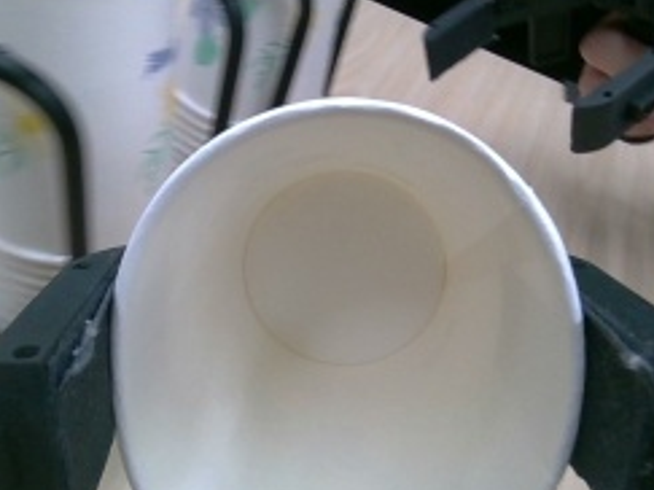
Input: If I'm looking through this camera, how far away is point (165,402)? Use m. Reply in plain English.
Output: The z-distance from the camera to point (165,402) is 0.088 metres.
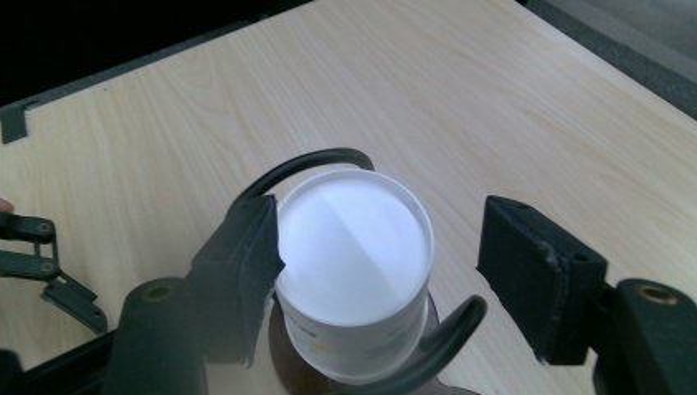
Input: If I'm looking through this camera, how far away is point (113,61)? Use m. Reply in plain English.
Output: The z-distance from the camera to point (113,61) is 1.154 metres.
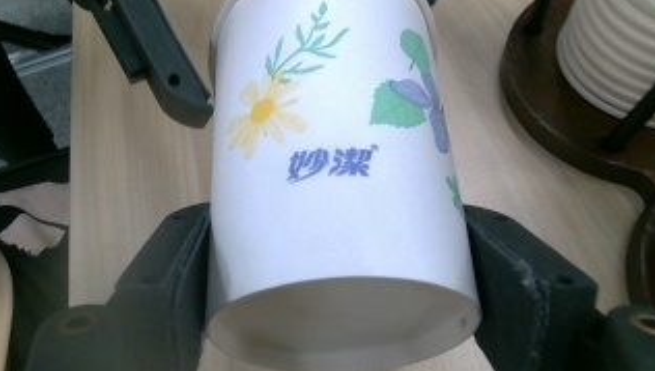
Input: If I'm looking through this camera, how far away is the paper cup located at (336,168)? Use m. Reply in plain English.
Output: The z-distance from the camera to the paper cup located at (336,168) is 0.073 metres.
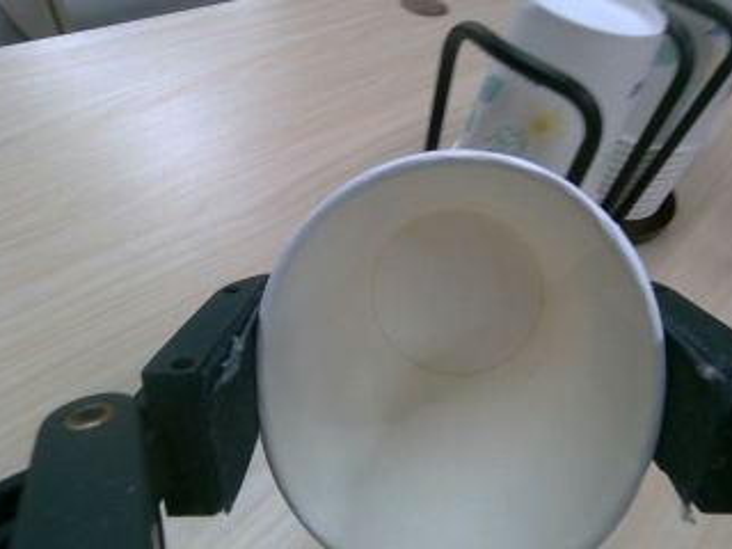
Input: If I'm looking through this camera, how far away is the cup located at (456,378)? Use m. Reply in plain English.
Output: The z-distance from the camera to the cup located at (456,378) is 0.122 metres.
